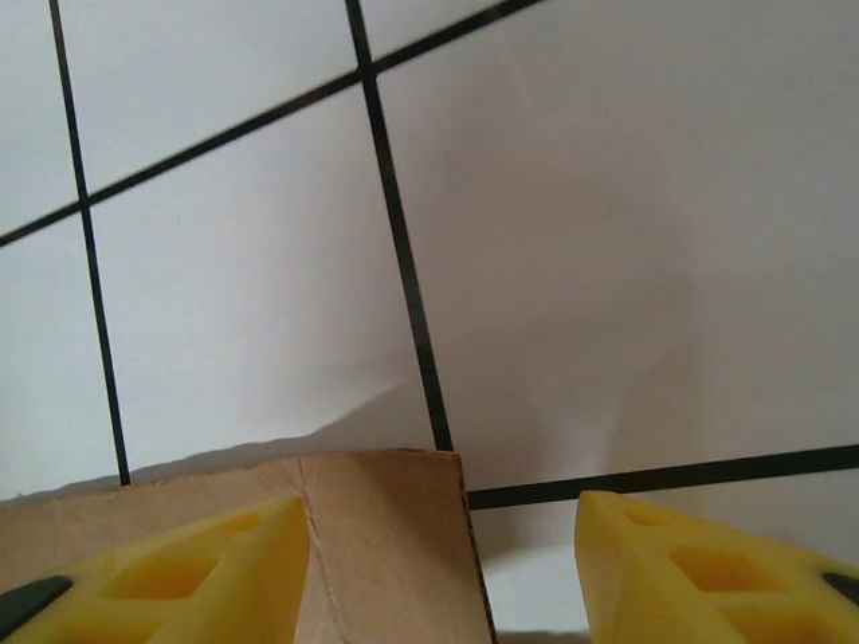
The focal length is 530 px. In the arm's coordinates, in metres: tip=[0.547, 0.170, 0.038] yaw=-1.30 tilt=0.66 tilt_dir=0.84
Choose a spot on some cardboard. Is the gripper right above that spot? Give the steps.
Cardboard: pixel (395, 569)
Spot straight below the gripper: (477, 496)
Offset right in the image ≈ -0.018 m
Offset up in the image ≈ -0.016 m
Image right, in the arm's axes = (cos(yaw), sin(yaw)) = (cos(-1.30), sin(-1.30)) = (0.267, -0.964)
Image up, in the arm's axes = (-sin(yaw), cos(yaw)) = (0.964, 0.267)
Move = offset right * image right + offset up * image up = -0.018 * (0.267, -0.964) + (-0.016) * (0.964, 0.267) = (-0.020, 0.013) m
Target = tip + move = (0.547, 0.170) + (-0.020, 0.013) = (0.527, 0.183) m
Distance to move = sqrt((-0.020)^2 + 0.013^2) = 0.024 m
Lined up (within 0.02 m)? 0.024 >= 0.02, so no
